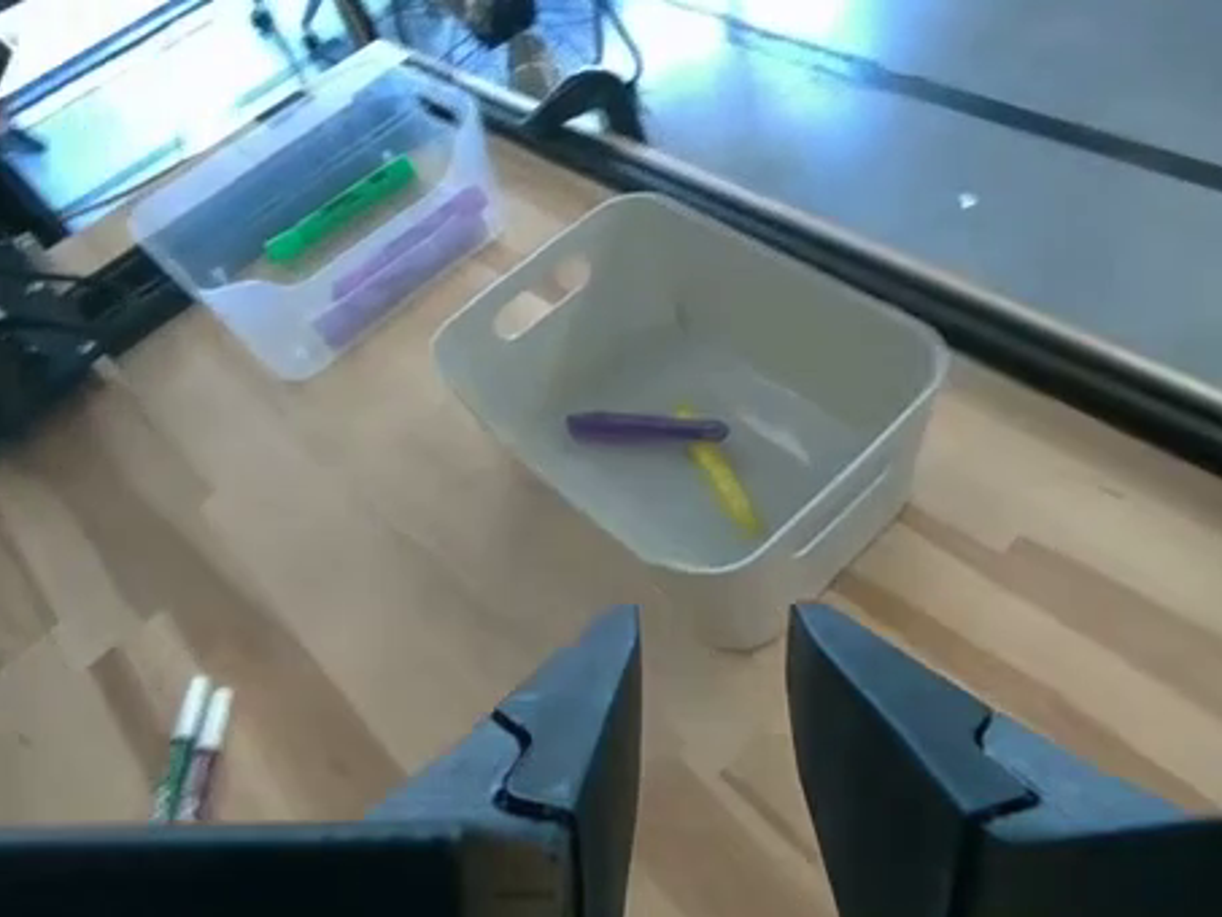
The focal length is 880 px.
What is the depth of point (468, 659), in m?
0.390
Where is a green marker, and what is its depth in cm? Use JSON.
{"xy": [343, 209], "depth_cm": 60.7}
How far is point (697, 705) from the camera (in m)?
0.355
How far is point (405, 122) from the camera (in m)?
0.619
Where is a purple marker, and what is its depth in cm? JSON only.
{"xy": [635, 427], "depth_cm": 43.0}
